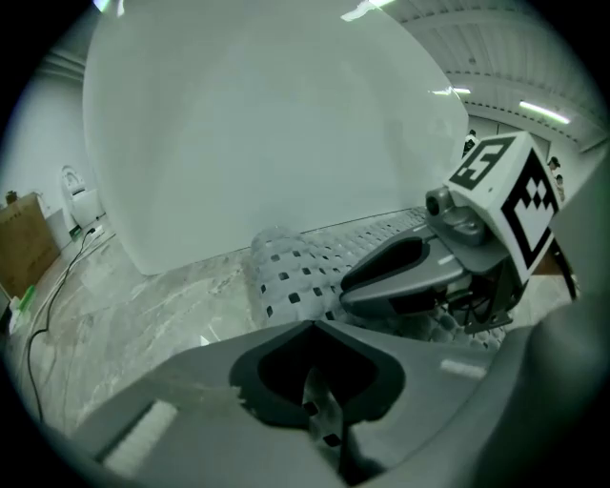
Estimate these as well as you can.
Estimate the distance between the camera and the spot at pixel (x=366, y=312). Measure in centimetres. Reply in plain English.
10.7 cm from the camera.
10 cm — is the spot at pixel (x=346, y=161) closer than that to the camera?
No.
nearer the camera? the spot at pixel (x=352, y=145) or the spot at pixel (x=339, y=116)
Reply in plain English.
The spot at pixel (x=339, y=116) sits closer.
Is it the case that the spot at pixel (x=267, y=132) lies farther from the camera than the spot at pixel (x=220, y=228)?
No.
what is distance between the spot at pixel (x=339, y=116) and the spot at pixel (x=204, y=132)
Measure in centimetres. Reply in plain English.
They're about 21.8 cm apart.
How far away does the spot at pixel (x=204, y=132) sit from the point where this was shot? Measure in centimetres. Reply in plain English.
Roughly 13.7 cm from the viewpoint.
